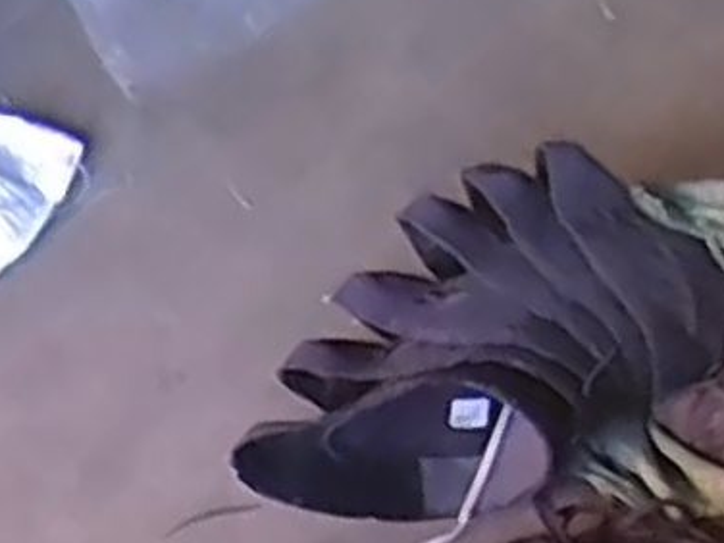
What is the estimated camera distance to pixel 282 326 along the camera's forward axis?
1098mm

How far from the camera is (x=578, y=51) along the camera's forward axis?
1305 mm

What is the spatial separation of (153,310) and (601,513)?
1.478 feet

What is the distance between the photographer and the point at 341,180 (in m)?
1.21

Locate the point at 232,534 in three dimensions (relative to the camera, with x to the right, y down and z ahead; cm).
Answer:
(-10.1, 20.6, 97.8)

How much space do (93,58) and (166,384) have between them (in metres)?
0.41

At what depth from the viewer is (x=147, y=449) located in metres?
1.08

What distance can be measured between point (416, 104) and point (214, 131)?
0.23m

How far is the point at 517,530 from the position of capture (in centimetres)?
96.3

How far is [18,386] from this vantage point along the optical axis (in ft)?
3.73

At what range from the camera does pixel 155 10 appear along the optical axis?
1.37 m

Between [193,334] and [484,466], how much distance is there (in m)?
0.31

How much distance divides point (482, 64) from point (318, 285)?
347 millimetres

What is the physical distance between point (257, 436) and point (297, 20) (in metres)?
0.57

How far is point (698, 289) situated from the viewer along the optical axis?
0.93 meters

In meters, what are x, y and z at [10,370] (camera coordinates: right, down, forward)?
(-0.315, 0.090, 1.146)

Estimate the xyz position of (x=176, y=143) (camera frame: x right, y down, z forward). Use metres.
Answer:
(-0.179, -0.124, 1.237)

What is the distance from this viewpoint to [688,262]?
93.1cm
